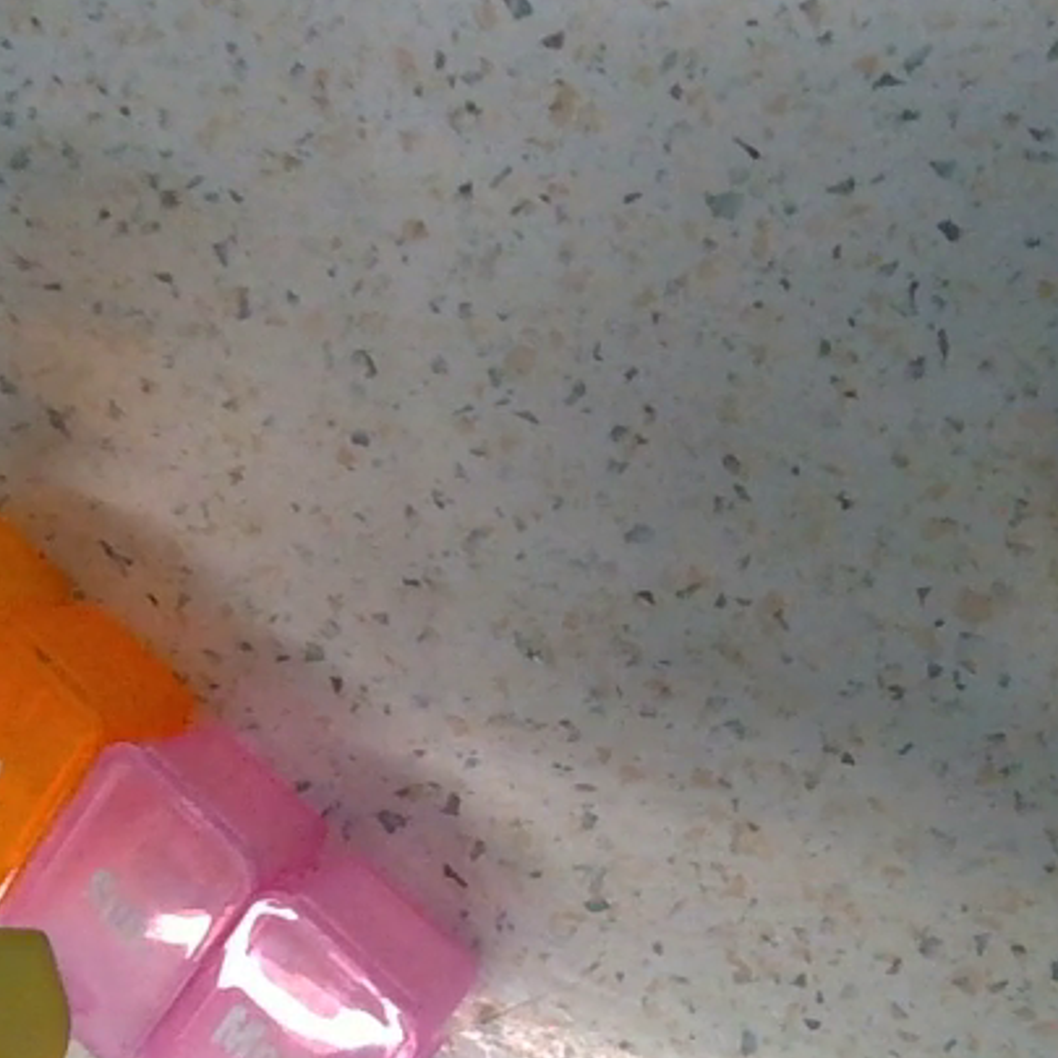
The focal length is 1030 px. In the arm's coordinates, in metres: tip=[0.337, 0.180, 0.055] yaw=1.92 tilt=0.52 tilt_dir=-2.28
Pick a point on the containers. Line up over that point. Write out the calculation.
Containers: at (158, 879)
Spot straight below the gripper: (657, 857)
Error right in the image: about -0.061 m
Error up in the image: about -0.002 m
Image right, in the arm's axes = (cos(yaw), sin(yaw)) = (cos(1.92), sin(1.92)) = (-0.342, 0.940)
Image up, in the arm's axes = (-sin(yaw), cos(yaw)) = (-0.940, -0.342)
Move = error right * image right + error up * image up = -0.061 * (-0.342, 0.940) + (-0.002) * (-0.940, -0.342) = (0.023, -0.057) m
Goal = tip + move = (0.337, 0.180) + (0.023, -0.057) = (0.360, 0.123) m
Distance to move = sqrt(0.023^2 + (-0.057)^2) = 0.061 m
Lined up before the move (within 0.02 m)? 0.061 >= 0.02, so no
